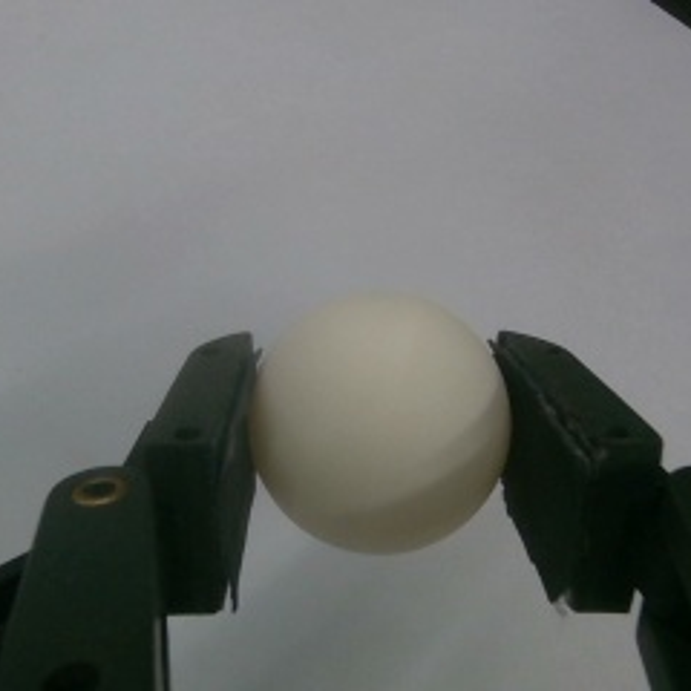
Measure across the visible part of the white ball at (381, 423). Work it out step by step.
Actual size ≈ 3.5 cm
Edges: (251, 423), (508, 423)
Size in the image = 508 − 251 = 257 px
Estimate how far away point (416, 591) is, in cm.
17.6
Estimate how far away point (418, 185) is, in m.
0.274
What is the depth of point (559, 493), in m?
0.075
